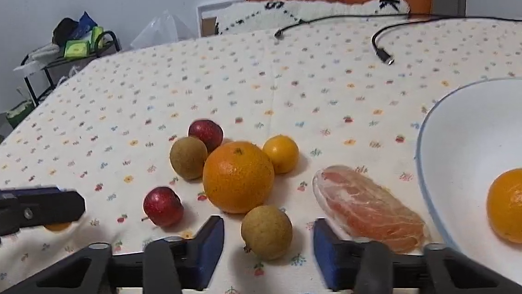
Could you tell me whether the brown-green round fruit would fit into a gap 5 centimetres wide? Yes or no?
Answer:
Yes
